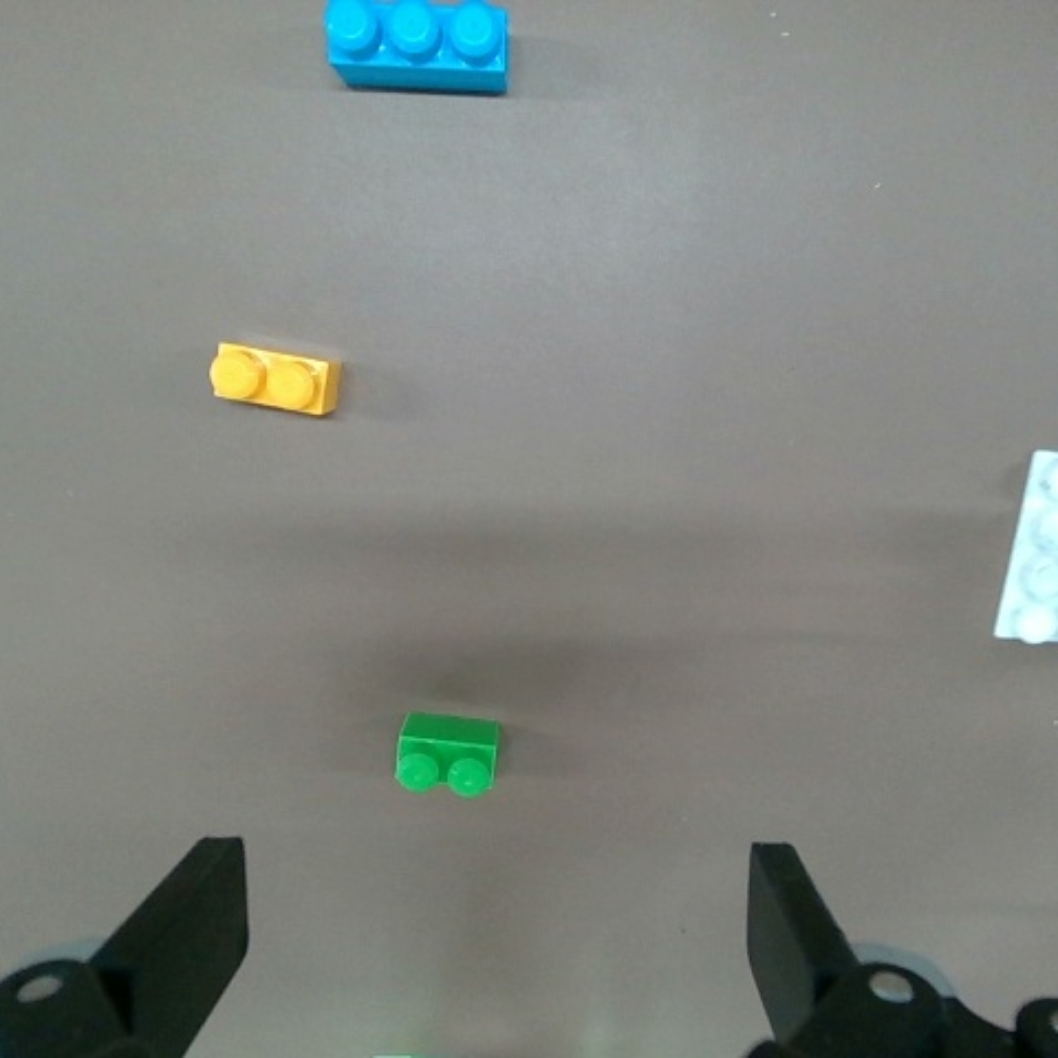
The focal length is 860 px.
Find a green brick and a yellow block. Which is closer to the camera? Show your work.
Green brick: at (448, 750), depth ≈ 55.1 cm
Yellow block: at (252, 375), depth ≈ 48.3 cm
Depths: 48.3 < 55.1
Answer: yellow block
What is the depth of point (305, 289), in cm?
51.5
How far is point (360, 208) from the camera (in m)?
0.505
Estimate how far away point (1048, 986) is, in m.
0.654
